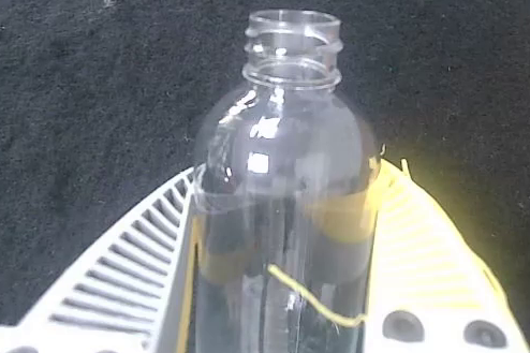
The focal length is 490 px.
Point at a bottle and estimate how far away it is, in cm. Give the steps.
Location: (288, 161)
Edges: (194, 191), (367, 191)
Size in the image = 367 − 194 = 173 px
True size ≈ 3.8 cm
Depth = focal length × true size ÷ size in the image = 490 × 3.8 ÷ 173 = 10.8 cm
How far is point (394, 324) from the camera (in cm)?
7.8
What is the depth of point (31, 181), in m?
0.196
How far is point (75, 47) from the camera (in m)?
0.235
